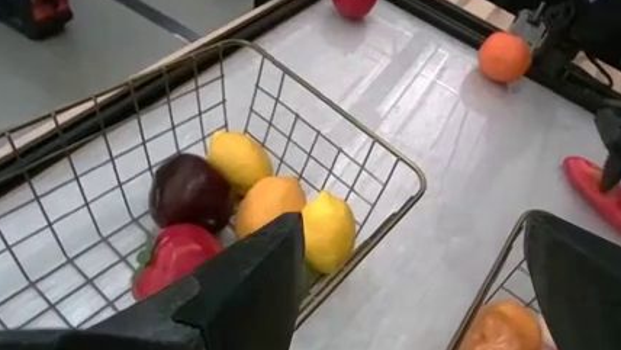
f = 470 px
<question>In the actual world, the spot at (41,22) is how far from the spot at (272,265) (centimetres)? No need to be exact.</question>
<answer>210 centimetres.</answer>
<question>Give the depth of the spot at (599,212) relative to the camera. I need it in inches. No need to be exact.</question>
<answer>22 inches.</answer>
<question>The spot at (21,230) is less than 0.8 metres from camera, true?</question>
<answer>Yes.</answer>
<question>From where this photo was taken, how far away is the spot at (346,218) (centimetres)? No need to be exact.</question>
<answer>41 centimetres.</answer>
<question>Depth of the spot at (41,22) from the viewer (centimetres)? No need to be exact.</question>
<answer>185 centimetres.</answer>
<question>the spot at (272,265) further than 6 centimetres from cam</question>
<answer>Yes.</answer>
